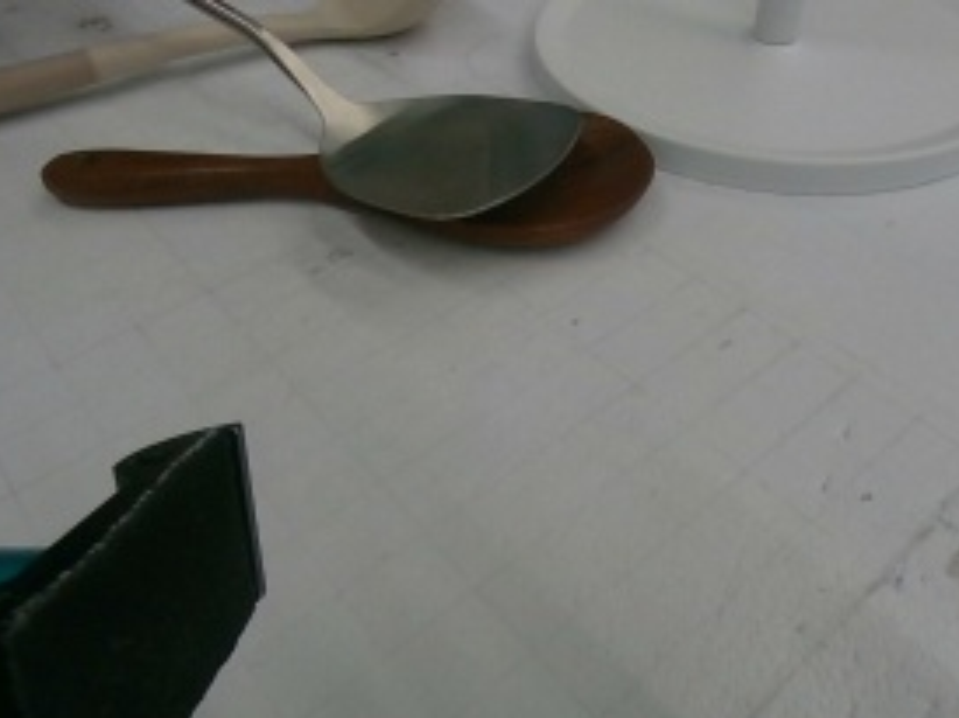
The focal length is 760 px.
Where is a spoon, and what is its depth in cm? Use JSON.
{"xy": [435, 155], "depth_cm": 26.3}
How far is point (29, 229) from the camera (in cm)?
26.1
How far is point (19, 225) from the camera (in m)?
0.262
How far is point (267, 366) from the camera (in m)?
0.217
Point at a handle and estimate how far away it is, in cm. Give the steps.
Position in the image: (99, 176)
Opposite edges: (43, 178), (323, 178)
Apparent size = 323 − 43 = 280 px
Real size ≈ 9.7 cm
Distance from the camera = focal length × real size ÷ apparent size = 760 × 9.7 ÷ 280 = 26.3 cm
